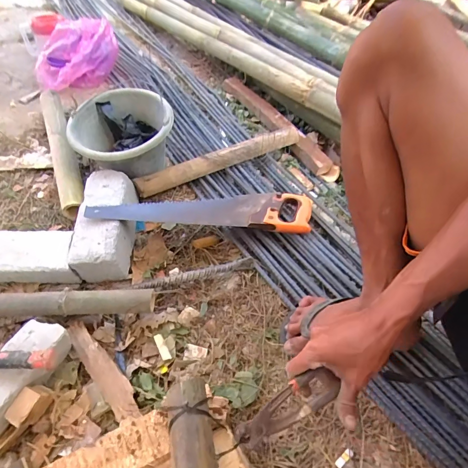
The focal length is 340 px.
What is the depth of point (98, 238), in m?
0.737
